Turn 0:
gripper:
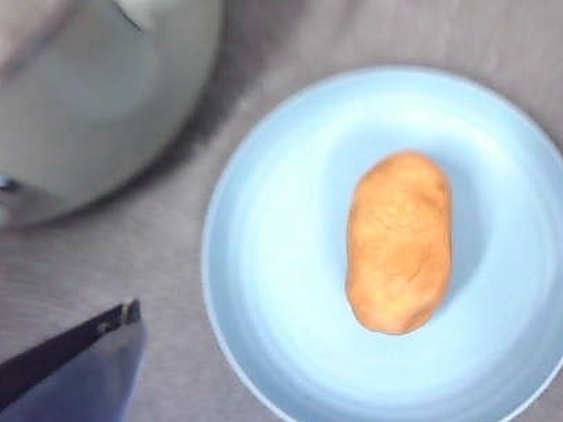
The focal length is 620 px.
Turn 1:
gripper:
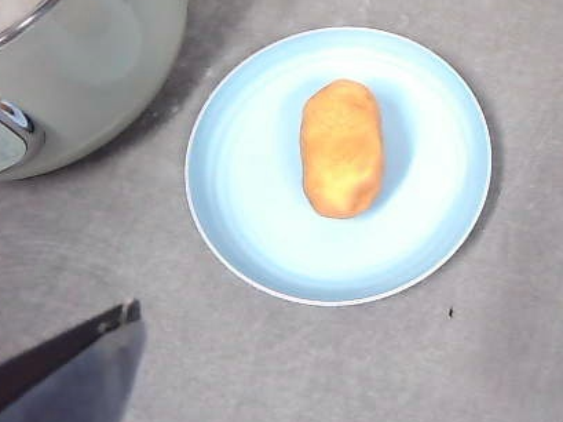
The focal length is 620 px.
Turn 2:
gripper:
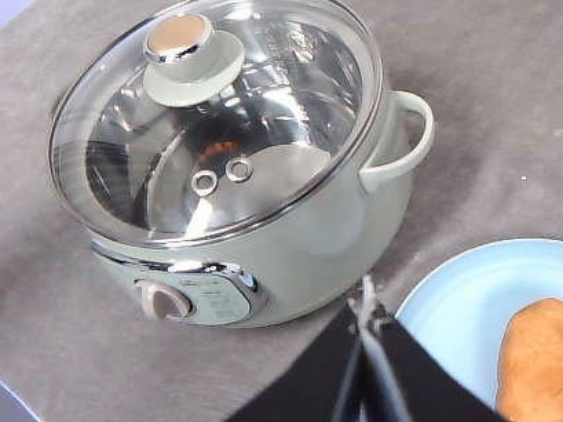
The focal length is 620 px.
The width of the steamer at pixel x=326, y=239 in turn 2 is 0.23m.
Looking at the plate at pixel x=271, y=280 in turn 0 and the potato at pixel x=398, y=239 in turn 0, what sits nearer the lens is the potato.
